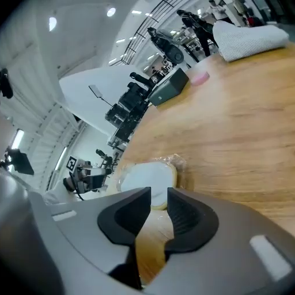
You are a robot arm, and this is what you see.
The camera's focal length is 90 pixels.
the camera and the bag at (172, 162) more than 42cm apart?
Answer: No.
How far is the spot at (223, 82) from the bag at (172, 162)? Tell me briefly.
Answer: 26.3cm or so.
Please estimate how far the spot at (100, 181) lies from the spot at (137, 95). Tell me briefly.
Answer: Just about 319.4cm.
